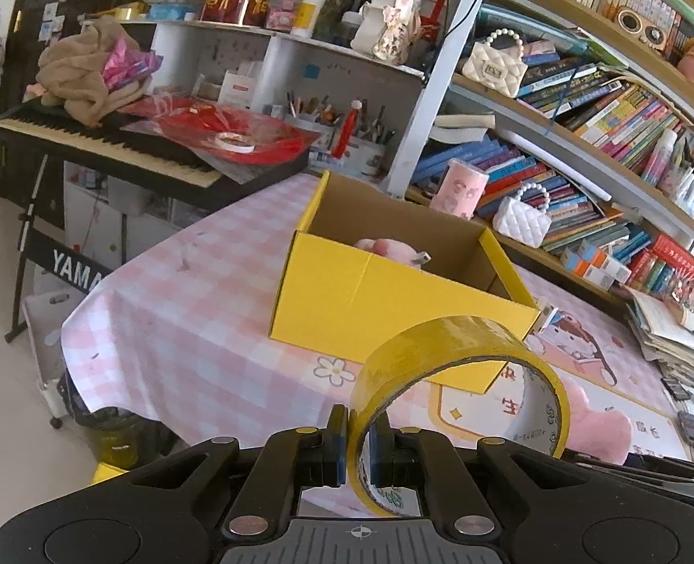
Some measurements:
**Question:** Compute the norm of the vector from the keyboard piano @ 114,149 to the spot at pixel 574,134. Round it. Spell it out. Don't guess: give None if it isn't shown.
**Answer:** Thirty-seven inches.

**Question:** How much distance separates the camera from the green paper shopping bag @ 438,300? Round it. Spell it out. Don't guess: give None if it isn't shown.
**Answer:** None

**Question:** Find an open yellow cardboard box and give the pixel. Don't guess: give None if it isn't shown.
**Answer:** 362,294

